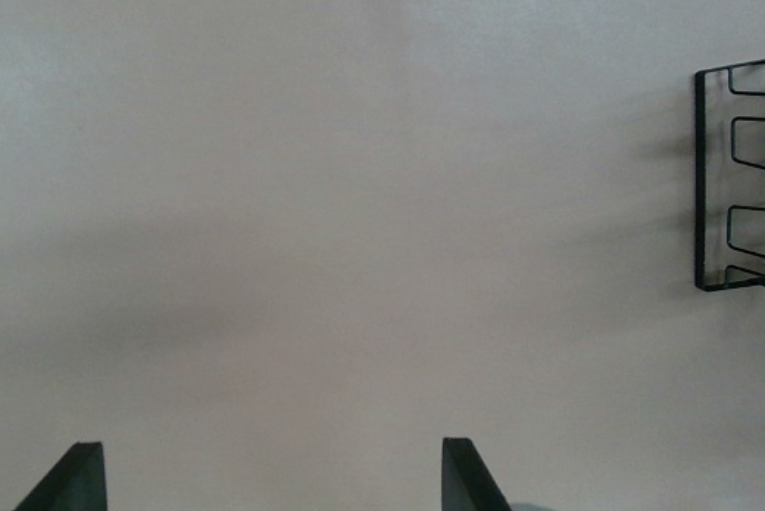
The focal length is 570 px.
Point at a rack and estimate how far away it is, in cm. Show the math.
Position in the image: (699, 170)
Opposite edges: (735, 65), (735, 287)
Apparent span = 287 - 65 = 222 px
True span ≈ 22.7 cm
Depth = focal length × true span / apparent span = 570 × 22.7 / 222 = 58.3 cm
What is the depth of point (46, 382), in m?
0.619
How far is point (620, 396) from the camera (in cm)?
62.7
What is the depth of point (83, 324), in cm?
60.3
